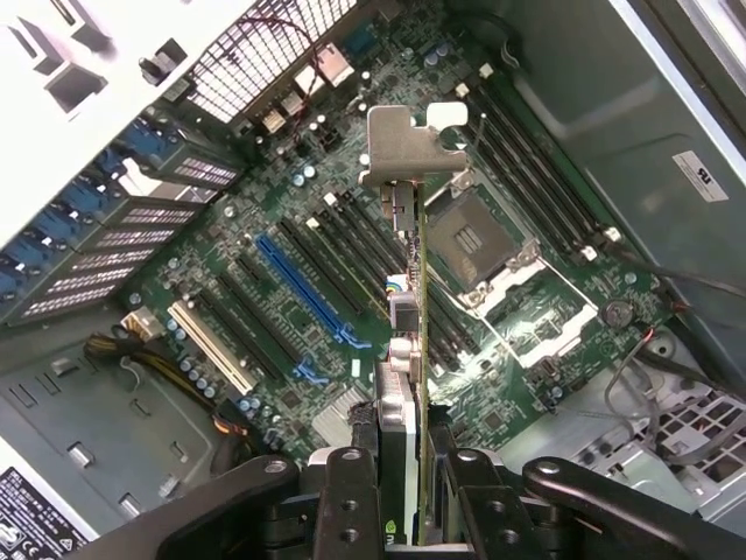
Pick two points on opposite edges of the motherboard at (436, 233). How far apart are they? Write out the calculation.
Real size ≈ 31.2 cm
Opposite edges: (224, 401), (553, 142)
Size in pixels = √((553 − 224)² + (401 − 142)²) = 419 px
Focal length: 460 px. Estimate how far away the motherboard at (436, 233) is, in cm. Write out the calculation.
Depth = focal length × real size ÷ size in pixels = 460 × 31.2 ÷ 419 = 34.3 cm
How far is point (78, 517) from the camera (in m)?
0.218
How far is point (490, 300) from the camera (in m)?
0.333
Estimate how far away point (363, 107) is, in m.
0.317
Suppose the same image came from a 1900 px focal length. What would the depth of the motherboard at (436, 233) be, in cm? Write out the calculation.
Depth = focal length × real size ÷ size in pixels = 1900 × 31.2 ÷ 419 = 141.5 cm
